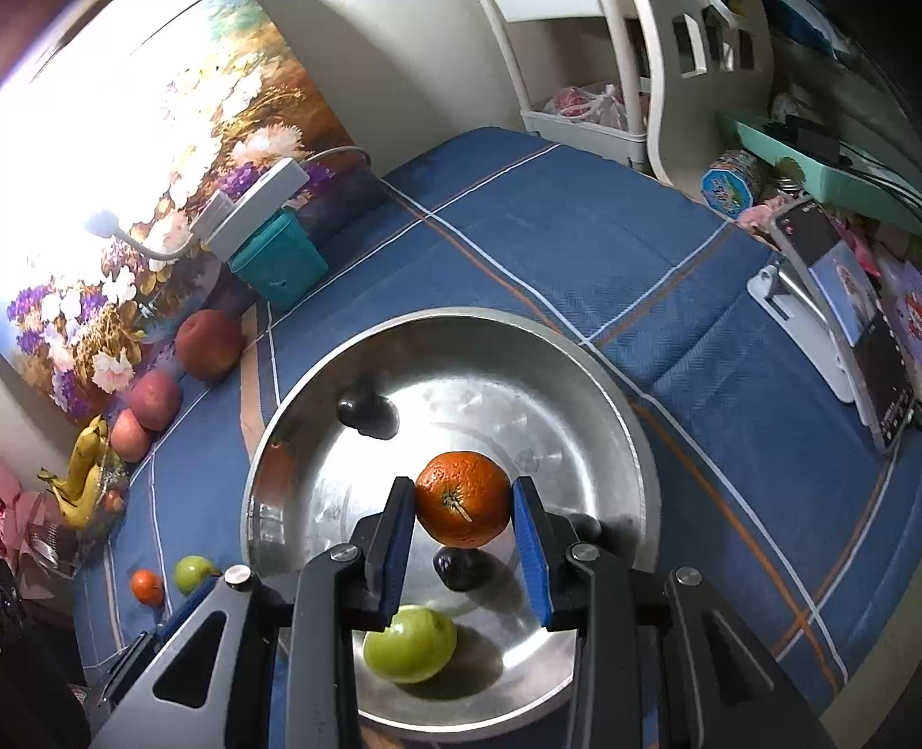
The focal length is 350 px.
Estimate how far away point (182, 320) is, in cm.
33.4
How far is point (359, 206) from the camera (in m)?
0.362
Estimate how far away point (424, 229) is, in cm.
30.9
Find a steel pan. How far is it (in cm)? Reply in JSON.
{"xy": [491, 383], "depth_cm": 20.6}
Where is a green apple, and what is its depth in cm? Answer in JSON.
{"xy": [414, 649], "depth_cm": 12.3}
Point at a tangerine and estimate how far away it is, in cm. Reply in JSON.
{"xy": [462, 490], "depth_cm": 11.6}
